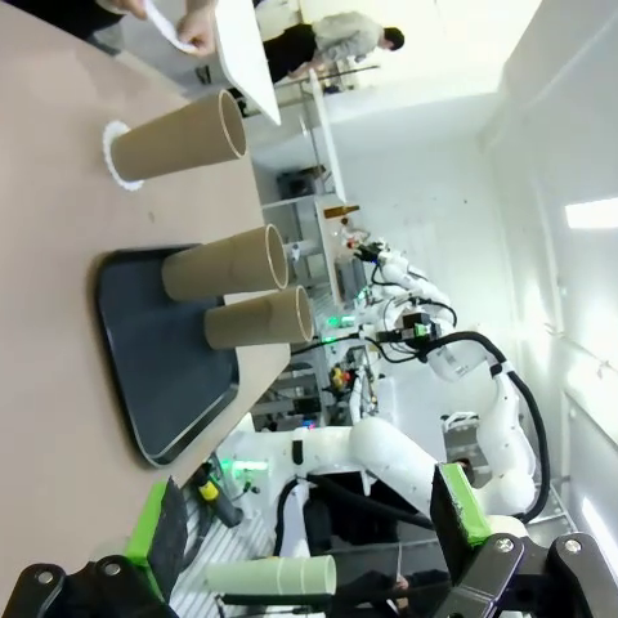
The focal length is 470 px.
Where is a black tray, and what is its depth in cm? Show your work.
Position in the image: (174, 383)
Edges: (146, 249), (191, 440)
Span in pixels = sqrt((191 - 146)^2 + (440 - 249)^2) = 196 px
Physical span: about 26.0 cm
Depth = focal length * physical span / span in pixels = 470 * 26.0 / 196 = 62.3 cm
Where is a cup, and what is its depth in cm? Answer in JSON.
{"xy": [202, 134], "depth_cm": 50.2}
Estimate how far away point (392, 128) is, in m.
4.155
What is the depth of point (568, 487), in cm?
366.7
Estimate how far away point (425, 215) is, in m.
5.172
